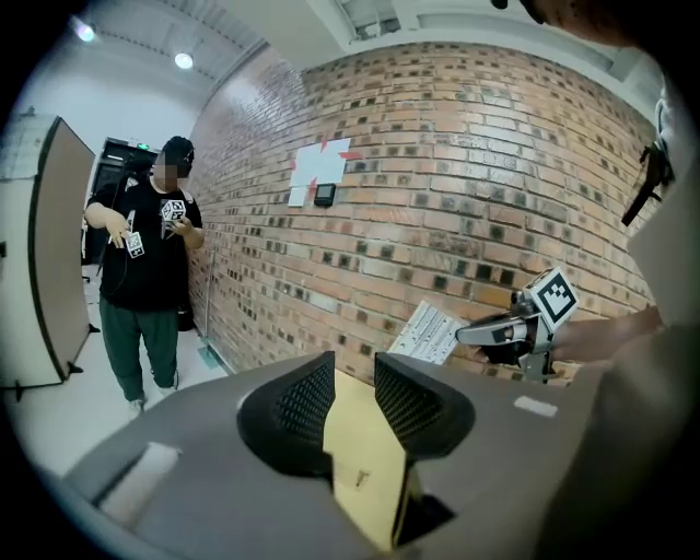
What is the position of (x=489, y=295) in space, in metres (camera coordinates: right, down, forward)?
(0.402, 0.058, 0.402)

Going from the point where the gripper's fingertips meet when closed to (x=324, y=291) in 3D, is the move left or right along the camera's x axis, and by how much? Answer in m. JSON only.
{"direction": "left", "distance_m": 0.121}

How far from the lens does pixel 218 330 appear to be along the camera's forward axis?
113.6 centimetres

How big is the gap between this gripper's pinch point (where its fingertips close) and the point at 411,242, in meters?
0.46

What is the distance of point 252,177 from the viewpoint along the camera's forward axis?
858mm

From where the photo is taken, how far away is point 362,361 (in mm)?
583

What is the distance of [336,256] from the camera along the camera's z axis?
2.012 ft

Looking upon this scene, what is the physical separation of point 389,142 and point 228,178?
1.28 metres

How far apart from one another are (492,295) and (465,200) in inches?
11.70

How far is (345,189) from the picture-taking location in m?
0.59

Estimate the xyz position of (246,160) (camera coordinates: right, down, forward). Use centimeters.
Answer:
(-75.0, -82.3, 90.2)

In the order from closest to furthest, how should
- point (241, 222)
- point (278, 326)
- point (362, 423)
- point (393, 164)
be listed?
point (362, 423)
point (393, 164)
point (278, 326)
point (241, 222)

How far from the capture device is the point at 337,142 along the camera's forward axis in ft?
1.95

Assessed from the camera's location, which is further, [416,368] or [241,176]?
[241,176]

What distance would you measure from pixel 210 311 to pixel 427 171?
180.7cm

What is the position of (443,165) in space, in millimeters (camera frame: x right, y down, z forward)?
(294, -360, 436)

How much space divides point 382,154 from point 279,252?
61.0 centimetres

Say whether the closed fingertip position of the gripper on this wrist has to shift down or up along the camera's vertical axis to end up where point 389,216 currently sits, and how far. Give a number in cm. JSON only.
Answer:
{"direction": "up", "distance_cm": 25.4}

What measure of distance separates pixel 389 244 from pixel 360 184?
0.838 feet

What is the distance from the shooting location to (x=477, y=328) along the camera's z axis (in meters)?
0.21

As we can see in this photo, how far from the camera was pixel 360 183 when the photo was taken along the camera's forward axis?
1.838 ft

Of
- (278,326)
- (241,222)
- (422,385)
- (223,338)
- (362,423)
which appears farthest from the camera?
(223,338)

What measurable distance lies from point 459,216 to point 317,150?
65.6 centimetres

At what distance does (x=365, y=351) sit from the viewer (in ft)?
1.89

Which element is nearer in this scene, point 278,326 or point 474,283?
point 474,283

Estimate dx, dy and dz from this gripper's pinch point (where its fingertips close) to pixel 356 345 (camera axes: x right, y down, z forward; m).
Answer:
(0.004, 0.207, 0.484)
